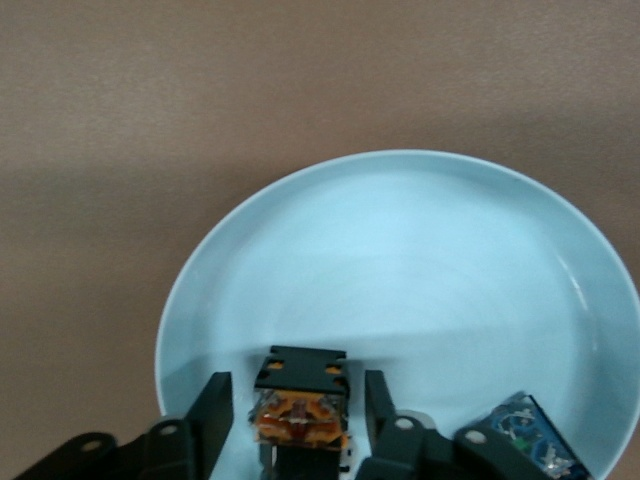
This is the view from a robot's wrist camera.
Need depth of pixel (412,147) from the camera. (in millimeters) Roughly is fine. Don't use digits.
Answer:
One hundred forty-one millimetres.
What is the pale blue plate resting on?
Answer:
The plate is resting on a plain brown surface.
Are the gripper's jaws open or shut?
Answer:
They are open.
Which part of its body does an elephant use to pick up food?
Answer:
An elephant uses its trunk to pick up food.
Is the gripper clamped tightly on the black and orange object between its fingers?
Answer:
No, there are visible gaps between the object and the black fingers on either side.
